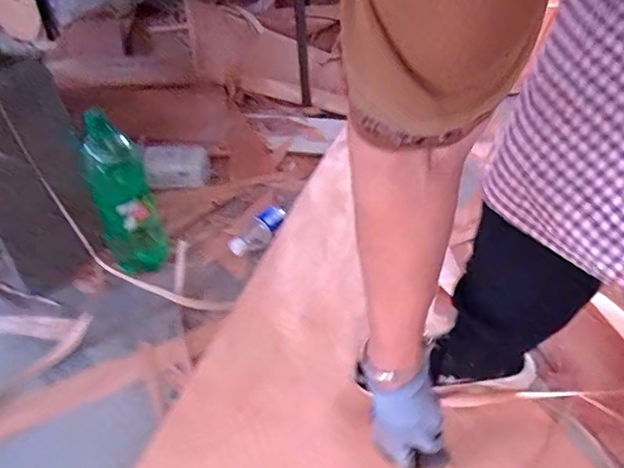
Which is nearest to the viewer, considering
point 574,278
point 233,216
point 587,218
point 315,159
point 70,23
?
point 587,218

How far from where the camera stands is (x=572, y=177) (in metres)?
0.422

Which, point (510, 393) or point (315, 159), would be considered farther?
point (315, 159)

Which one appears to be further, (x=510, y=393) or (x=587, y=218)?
(x=510, y=393)

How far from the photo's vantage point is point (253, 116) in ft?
4.451

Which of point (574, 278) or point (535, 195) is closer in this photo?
point (535, 195)

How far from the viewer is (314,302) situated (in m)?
0.891

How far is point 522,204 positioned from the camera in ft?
1.510

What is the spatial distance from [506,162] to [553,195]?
5.4cm

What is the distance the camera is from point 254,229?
102.1 centimetres

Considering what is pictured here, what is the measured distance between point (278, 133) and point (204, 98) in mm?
209

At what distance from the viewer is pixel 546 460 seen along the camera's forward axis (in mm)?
681

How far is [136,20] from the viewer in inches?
63.32

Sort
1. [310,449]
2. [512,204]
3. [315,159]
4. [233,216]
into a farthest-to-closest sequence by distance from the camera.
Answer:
[315,159] > [233,216] > [310,449] > [512,204]

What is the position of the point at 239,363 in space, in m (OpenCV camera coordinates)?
(-0.112, 0.201, 0.780)

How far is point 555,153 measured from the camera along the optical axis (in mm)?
425

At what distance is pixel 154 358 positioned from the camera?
2.683 ft

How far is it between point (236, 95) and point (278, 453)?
0.956m

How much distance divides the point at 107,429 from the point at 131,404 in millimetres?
47

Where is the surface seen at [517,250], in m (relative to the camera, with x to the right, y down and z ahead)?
(0.249, 0.020, 0.609)

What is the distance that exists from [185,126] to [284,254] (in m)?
0.490

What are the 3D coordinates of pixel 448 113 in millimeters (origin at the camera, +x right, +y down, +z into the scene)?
(71, -63, 262)

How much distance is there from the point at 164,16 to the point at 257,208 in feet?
3.000
